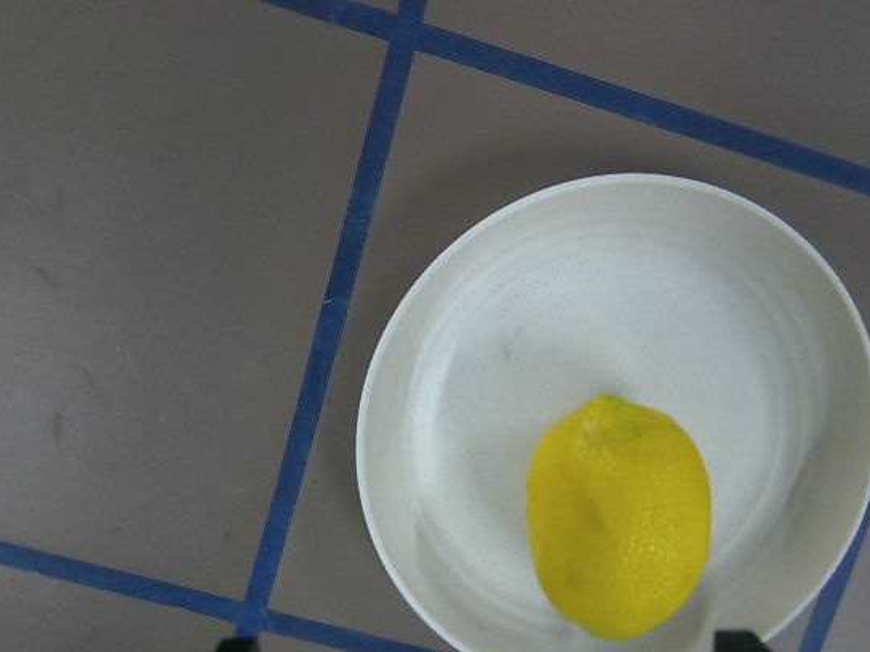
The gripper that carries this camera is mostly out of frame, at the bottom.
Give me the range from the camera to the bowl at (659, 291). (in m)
0.291 m

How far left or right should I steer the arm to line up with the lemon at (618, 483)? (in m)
0.050 m to the right

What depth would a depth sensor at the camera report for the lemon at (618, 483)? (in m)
0.242 m

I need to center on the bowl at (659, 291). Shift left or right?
right

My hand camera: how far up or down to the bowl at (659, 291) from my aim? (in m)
0.079 m up

